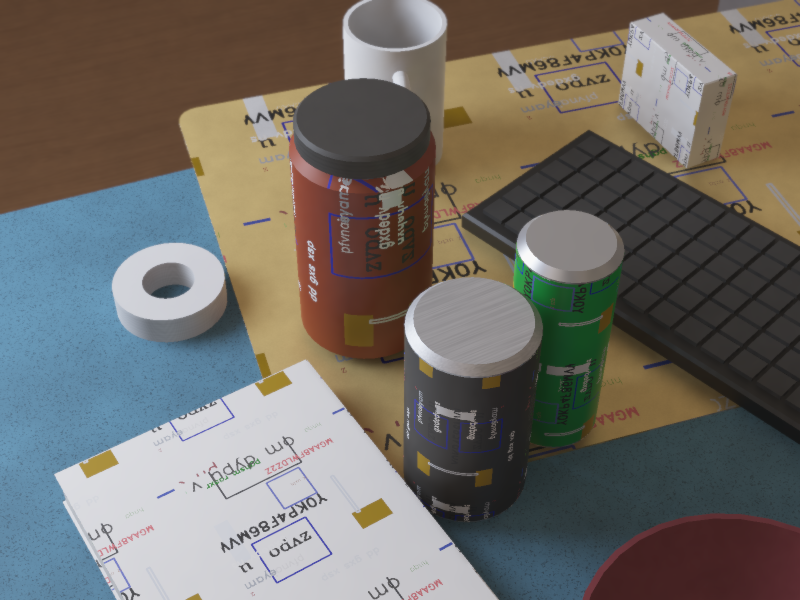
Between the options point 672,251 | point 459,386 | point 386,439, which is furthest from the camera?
point 672,251

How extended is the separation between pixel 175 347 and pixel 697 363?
1.007ft

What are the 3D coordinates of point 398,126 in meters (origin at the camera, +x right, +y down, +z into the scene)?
(-0.001, -0.090, 0.663)

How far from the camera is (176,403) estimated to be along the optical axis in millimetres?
728

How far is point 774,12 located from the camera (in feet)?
3.350

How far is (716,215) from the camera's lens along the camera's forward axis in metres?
0.818

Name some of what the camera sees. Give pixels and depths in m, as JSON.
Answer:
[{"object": "box", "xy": [676, 89], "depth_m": 0.859}, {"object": "can", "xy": [469, 396], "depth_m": 0.594}]

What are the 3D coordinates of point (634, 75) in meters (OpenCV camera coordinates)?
(0.166, -0.159, 0.899)

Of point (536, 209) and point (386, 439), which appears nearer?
point (386, 439)

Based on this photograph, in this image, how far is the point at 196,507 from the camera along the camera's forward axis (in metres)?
0.645

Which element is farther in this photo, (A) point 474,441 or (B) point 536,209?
(B) point 536,209

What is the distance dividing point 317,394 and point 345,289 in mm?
60

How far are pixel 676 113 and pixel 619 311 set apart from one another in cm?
18.1

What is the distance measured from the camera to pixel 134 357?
75.4 centimetres

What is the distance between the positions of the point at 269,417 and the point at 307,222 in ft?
0.352

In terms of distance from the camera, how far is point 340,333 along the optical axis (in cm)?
73.2

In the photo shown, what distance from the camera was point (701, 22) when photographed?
39.78 inches

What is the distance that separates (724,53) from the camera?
97.9cm
